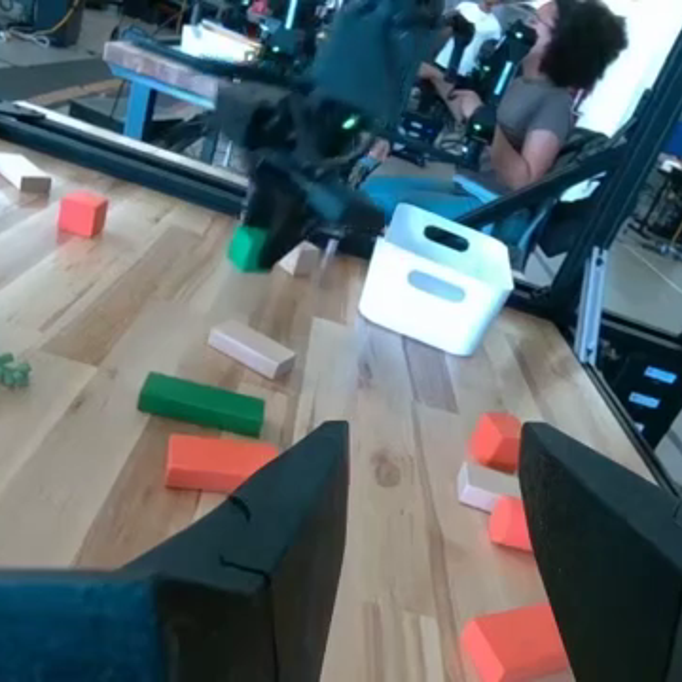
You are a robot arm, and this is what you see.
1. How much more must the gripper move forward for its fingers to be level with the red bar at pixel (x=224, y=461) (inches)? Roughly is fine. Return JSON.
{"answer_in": 8}
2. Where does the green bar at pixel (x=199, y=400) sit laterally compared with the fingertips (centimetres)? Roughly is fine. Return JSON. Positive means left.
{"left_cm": 13}
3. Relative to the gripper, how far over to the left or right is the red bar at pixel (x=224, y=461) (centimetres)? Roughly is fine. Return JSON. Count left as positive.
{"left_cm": 10}
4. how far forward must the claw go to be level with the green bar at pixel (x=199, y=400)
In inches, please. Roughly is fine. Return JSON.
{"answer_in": 10}
